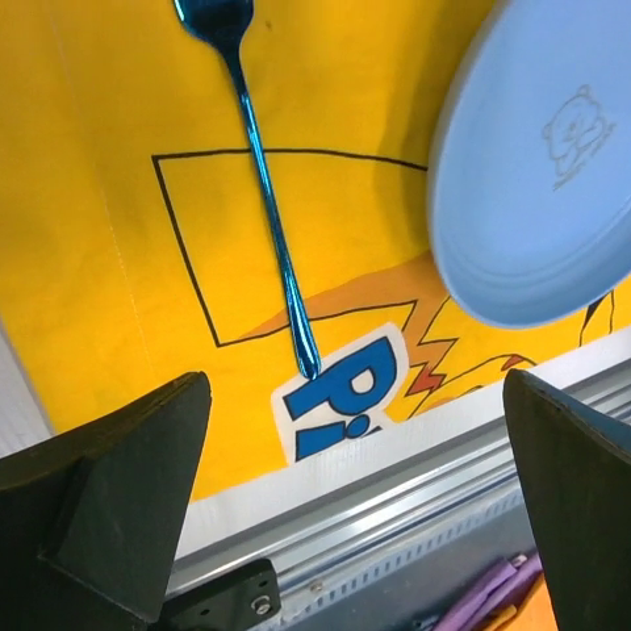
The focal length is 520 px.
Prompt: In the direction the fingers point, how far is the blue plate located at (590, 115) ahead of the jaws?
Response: 156 mm.

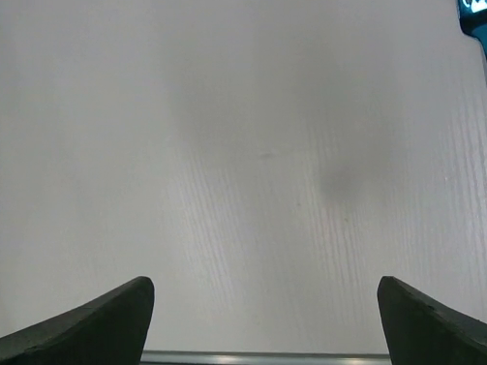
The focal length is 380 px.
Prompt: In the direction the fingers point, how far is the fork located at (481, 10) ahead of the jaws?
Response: 167 mm.

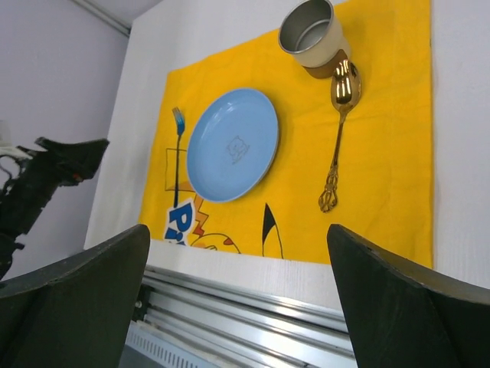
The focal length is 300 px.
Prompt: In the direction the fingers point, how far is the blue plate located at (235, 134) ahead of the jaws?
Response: 327 mm.

